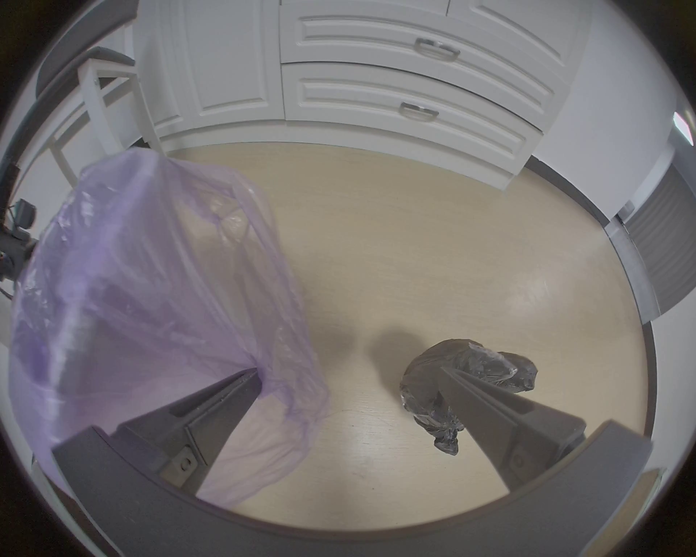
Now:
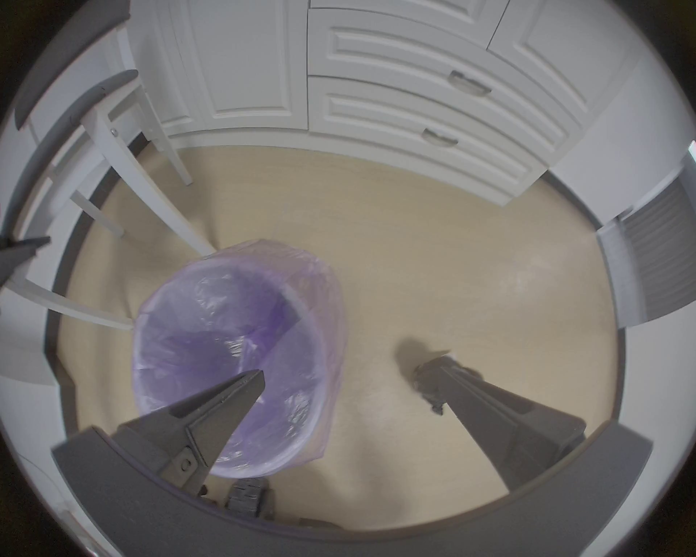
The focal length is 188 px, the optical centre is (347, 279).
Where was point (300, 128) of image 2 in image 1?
[277, 118]
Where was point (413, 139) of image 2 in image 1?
[391, 116]
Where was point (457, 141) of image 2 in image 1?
[437, 113]
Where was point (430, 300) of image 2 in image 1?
[422, 278]
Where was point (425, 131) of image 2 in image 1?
[402, 105]
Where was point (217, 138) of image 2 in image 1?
[204, 137]
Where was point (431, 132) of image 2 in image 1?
[408, 105]
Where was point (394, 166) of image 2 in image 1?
[376, 151]
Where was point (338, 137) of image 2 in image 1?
[314, 124]
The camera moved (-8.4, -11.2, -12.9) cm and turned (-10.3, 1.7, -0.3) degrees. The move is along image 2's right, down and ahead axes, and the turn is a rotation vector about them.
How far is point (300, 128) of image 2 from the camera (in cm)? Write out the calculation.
In image 1: (277, 118)
Lens distortion: too large to triangulate
Estimated depth ~ 49.0 cm
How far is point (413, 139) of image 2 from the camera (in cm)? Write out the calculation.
In image 1: (391, 116)
Lens distortion: too large to triangulate
Estimated depth ~ 46.9 cm
